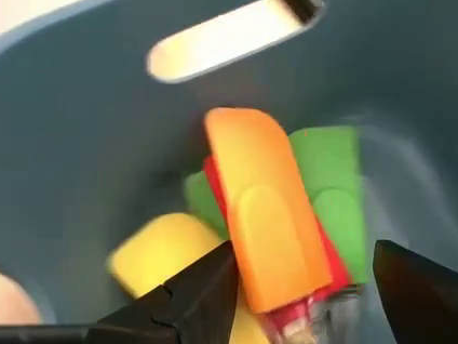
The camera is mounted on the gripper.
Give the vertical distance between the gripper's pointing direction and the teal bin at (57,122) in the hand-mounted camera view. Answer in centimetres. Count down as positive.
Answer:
-4.3
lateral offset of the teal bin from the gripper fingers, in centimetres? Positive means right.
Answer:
-6.1
